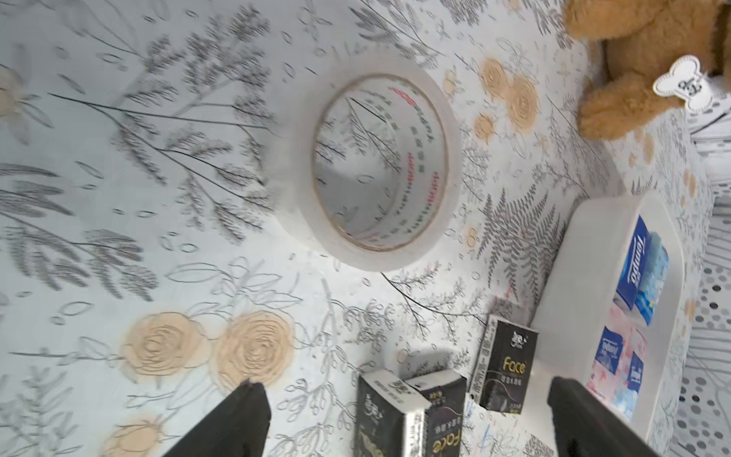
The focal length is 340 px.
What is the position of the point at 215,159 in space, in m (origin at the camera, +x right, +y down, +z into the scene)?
(-0.069, -0.031, 0.167)

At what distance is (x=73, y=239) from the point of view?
146 millimetres

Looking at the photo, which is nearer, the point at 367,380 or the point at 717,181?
the point at 367,380

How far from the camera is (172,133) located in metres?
0.157

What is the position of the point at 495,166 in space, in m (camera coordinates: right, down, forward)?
(0.106, -0.047, 0.267)

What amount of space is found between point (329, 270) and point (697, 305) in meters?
0.832

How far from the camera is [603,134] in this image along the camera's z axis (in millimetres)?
317

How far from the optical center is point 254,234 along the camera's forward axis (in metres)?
0.179

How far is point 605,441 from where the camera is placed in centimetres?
6.5

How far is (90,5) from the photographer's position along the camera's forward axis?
0.139 meters

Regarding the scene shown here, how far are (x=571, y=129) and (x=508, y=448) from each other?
11.40 inches

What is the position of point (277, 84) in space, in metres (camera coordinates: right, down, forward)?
(-0.044, -0.069, 0.176)

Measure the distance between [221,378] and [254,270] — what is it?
50 millimetres

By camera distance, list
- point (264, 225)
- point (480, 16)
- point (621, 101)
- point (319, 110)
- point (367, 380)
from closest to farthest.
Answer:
point (319, 110) < point (264, 225) < point (367, 380) < point (480, 16) < point (621, 101)

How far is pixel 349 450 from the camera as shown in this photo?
8.73 inches

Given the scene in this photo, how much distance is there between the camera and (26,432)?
0.147 metres

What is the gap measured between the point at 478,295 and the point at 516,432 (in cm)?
14.2

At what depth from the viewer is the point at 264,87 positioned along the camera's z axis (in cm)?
17.4

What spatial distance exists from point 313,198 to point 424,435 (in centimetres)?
13.4

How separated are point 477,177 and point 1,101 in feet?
0.821

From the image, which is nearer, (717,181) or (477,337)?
(477,337)

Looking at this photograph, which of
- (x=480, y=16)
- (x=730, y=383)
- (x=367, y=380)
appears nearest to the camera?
(x=367, y=380)

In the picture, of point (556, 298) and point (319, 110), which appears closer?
point (319, 110)
